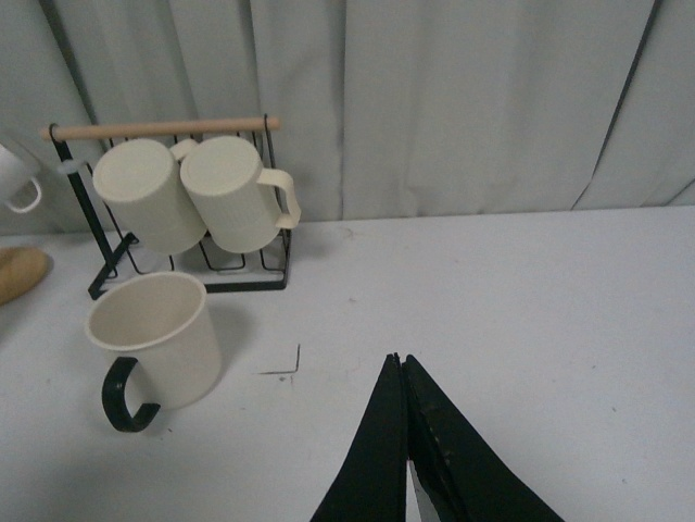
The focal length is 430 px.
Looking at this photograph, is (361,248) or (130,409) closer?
(130,409)

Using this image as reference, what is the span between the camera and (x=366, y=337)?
45.0 centimetres

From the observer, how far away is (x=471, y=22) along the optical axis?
44.7 cm

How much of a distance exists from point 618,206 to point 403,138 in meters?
0.34

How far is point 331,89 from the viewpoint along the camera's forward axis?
491 millimetres

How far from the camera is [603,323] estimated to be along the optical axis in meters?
0.46

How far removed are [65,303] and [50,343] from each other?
6.6cm

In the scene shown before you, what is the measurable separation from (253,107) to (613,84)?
413 mm

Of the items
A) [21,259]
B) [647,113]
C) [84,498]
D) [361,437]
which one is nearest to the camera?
[361,437]

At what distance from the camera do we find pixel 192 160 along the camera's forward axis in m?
0.41

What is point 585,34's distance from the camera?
1.503ft

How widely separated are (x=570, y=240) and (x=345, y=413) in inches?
16.33

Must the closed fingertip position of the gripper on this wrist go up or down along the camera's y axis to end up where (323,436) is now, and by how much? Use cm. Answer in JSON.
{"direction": "down", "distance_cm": 11.7}

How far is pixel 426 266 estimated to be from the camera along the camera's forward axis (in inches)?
21.76

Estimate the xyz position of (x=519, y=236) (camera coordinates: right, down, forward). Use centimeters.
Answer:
(24.1, -4.2, 60.7)

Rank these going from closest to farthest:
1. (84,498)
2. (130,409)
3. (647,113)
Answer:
(84,498)
(130,409)
(647,113)

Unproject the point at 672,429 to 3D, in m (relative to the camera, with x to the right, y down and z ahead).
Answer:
(0.267, 0.134, 0.352)

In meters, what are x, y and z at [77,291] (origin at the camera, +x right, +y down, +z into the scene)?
(-0.330, 0.031, 0.524)

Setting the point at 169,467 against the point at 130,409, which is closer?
the point at 169,467

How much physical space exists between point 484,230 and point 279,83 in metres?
0.34

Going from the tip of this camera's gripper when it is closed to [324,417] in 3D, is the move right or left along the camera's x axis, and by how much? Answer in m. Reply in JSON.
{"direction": "left", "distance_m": 0.028}

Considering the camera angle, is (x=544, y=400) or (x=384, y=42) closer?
(x=544, y=400)

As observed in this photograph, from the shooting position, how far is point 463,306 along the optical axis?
48.8 centimetres

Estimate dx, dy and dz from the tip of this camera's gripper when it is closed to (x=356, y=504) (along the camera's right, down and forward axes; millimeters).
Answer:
(-7, 10, -41)

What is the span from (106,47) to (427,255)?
44.0 cm

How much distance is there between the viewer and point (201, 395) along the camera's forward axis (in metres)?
0.39

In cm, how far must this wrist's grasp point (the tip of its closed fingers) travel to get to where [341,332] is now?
36.0
